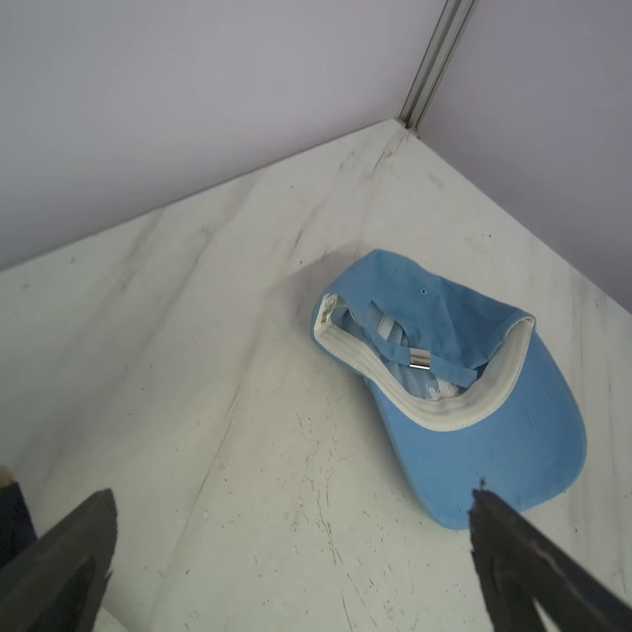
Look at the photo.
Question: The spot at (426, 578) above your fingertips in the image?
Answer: No

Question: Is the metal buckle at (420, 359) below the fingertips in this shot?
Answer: No

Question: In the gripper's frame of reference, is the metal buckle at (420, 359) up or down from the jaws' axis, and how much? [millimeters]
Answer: Down: 112 mm

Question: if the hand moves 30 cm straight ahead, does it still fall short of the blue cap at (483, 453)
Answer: No

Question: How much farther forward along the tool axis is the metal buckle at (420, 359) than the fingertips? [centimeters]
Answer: 23.4 cm

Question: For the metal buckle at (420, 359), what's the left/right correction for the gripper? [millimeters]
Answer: Right: 123 mm

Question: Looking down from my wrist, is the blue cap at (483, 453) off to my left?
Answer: No

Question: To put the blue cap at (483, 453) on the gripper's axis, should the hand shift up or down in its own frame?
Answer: Down

